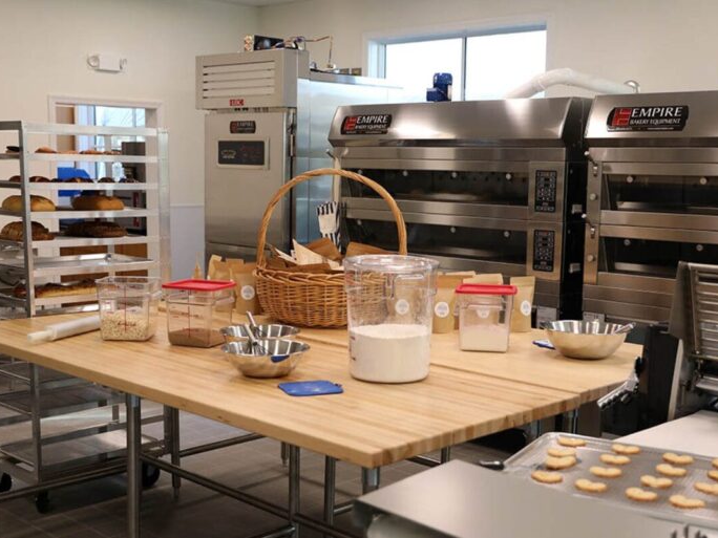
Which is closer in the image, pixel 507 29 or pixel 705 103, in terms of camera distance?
pixel 705 103

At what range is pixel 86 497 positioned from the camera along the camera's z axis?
12.7 ft

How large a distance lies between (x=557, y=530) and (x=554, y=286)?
309 centimetres

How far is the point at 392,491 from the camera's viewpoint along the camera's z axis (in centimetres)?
125

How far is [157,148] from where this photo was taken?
4074 millimetres

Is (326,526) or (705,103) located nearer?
(326,526)

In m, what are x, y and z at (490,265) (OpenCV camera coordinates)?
(0.64, -0.02, 4.42)

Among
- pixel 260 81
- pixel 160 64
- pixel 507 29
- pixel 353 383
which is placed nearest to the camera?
pixel 353 383

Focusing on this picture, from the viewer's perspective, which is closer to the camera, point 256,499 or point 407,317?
point 407,317

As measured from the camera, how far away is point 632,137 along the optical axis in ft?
12.6

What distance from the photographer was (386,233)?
16.1 feet

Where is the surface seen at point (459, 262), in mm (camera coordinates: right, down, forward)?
(498, -31, 4550)

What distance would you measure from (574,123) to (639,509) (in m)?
2.94

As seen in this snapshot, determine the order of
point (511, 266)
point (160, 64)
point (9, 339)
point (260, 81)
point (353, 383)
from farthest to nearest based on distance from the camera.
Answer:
point (160, 64) → point (260, 81) → point (511, 266) → point (9, 339) → point (353, 383)

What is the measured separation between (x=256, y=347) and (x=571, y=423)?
809 millimetres

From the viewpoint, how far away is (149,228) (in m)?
7.29

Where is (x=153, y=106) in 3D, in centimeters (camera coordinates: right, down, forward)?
(-167, -133, 742)

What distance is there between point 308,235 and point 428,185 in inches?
36.3

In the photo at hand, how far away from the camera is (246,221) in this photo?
541cm

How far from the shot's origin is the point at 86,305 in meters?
4.09

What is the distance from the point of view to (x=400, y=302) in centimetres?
222

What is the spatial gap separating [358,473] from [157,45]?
14.9ft

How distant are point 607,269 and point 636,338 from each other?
326mm
